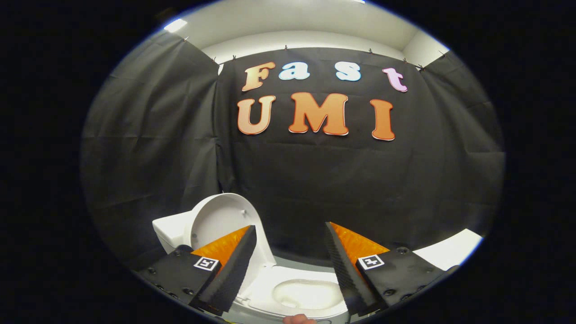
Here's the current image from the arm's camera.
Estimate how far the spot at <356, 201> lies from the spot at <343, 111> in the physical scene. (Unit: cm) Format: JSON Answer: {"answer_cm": 74.8}
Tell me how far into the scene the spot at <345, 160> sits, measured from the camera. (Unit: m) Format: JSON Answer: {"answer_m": 0.950}
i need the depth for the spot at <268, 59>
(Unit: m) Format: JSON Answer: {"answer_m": 1.080}
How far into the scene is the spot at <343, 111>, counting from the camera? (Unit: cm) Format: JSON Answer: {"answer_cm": 93.9}
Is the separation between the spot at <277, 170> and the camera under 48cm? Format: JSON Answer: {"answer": false}
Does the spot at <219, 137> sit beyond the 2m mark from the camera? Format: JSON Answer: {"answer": false}
